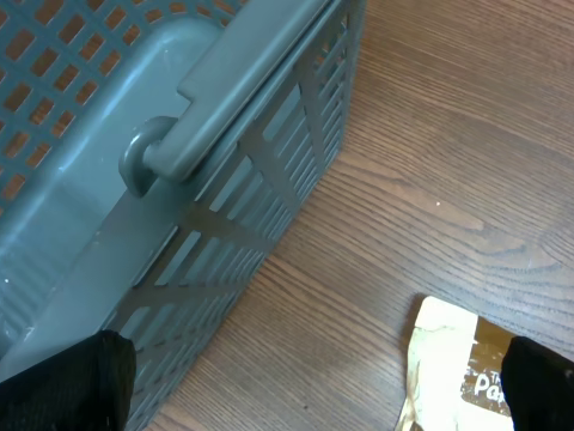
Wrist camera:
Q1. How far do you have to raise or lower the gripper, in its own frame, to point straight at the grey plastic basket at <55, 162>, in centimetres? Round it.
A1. 5 cm down.

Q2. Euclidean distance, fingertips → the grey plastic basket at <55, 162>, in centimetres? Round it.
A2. Around 38 cm.

